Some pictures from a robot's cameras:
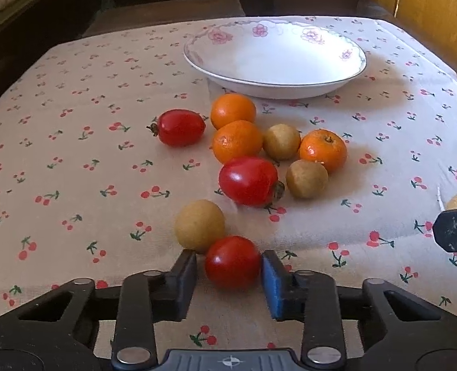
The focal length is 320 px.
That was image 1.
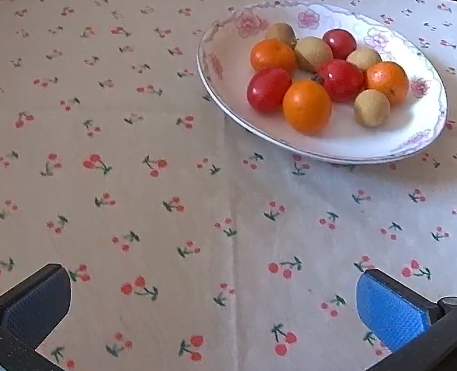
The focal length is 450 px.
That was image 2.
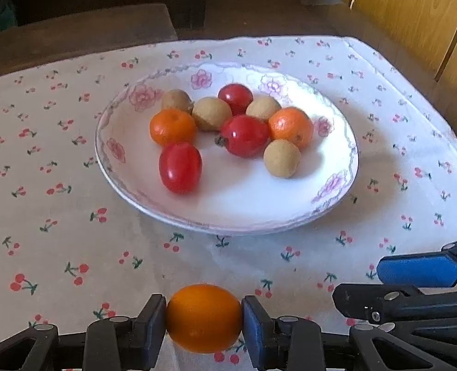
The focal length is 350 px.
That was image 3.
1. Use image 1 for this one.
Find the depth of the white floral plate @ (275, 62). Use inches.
Around 13 inches
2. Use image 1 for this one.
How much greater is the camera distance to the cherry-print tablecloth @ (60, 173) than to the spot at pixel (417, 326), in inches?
Around 6 inches
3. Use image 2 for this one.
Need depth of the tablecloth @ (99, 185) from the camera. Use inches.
Around 10 inches
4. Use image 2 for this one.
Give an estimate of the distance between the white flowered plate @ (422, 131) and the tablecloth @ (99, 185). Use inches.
Around 8 inches
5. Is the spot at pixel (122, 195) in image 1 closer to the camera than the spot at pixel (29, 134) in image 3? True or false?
True
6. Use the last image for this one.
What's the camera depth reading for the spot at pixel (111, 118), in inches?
Around 9 inches
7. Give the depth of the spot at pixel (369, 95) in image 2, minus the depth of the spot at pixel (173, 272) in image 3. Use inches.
4 inches
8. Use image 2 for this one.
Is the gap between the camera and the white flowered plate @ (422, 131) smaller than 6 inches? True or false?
False
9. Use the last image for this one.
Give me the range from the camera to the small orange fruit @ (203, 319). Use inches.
Around 5 inches
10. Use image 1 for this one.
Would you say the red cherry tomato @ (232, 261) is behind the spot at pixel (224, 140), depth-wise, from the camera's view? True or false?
False
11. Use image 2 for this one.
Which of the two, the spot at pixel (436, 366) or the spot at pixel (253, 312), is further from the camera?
The spot at pixel (253, 312)
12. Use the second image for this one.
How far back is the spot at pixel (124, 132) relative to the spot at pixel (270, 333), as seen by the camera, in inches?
Around 3 inches
